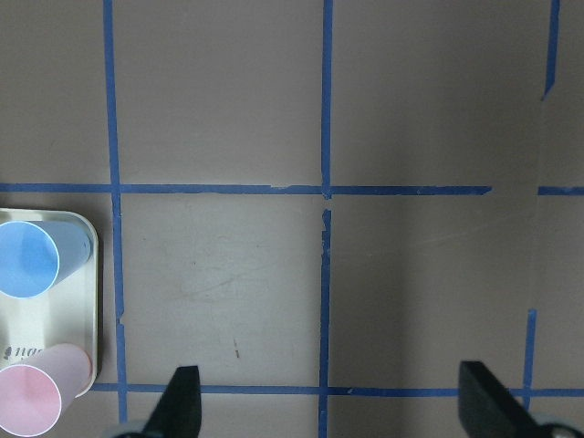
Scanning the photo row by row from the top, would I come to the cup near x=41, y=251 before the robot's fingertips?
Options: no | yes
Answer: yes
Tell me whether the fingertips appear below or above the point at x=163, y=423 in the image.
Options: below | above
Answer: above
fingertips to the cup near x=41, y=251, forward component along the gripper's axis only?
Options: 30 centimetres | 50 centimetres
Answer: 30 centimetres
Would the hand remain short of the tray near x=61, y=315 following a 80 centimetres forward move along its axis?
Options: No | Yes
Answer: No
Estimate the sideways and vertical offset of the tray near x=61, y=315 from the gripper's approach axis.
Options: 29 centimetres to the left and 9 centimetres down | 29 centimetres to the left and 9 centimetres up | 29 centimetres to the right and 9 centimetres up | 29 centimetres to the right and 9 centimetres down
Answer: 29 centimetres to the left and 9 centimetres down
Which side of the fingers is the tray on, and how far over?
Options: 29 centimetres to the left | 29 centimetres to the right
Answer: 29 centimetres to the left
